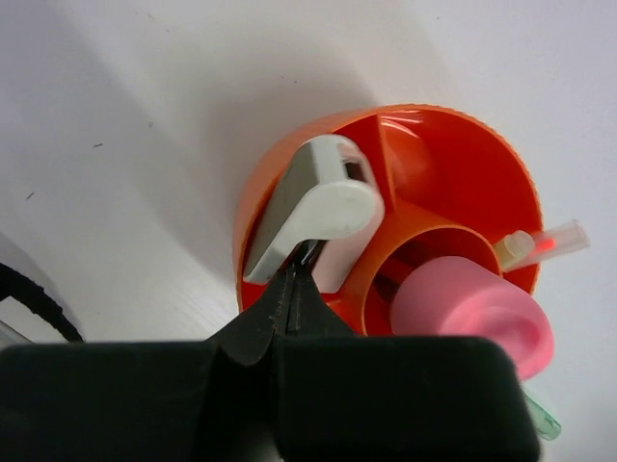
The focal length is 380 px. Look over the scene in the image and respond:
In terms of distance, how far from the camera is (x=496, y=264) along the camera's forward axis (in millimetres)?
150

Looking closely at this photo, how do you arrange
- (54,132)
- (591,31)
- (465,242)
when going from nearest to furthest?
(465,242) < (54,132) < (591,31)

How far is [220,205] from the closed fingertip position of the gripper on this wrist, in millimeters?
103

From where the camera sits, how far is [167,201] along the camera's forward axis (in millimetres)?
224

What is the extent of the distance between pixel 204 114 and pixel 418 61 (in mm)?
137

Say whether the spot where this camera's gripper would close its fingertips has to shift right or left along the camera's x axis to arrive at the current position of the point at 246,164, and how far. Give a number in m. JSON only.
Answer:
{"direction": "left", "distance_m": 0.033}

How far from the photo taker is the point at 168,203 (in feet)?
0.74

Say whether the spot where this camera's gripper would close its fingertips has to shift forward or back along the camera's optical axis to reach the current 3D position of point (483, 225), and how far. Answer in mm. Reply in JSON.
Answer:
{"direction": "forward", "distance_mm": 53}

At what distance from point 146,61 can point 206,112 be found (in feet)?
0.13

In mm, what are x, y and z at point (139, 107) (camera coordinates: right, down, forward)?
(-96, -69, 207)

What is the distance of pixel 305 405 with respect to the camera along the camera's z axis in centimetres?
3.0

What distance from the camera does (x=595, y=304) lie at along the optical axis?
338 mm

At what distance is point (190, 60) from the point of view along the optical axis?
0.679ft

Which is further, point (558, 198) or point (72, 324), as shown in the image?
point (558, 198)

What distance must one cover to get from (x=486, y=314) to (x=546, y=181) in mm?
225

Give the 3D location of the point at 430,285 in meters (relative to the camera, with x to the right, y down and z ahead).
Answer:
(0.039, 0.018, 0.125)

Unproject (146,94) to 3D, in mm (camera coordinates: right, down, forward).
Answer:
(-91, -76, 206)

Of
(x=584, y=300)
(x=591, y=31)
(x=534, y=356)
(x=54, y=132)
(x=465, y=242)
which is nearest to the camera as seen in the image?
(x=534, y=356)

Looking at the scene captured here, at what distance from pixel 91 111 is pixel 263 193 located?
0.402 feet

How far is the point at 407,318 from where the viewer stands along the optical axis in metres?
0.13

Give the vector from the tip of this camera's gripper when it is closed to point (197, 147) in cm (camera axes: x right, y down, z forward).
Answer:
(-6.0, -6.8, 7.1)

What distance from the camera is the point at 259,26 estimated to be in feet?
0.69

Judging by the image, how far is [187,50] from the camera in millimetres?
206

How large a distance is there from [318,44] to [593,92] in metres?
0.21

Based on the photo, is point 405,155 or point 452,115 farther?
point 405,155

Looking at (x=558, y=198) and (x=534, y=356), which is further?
(x=558, y=198)

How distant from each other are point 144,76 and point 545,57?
262 millimetres
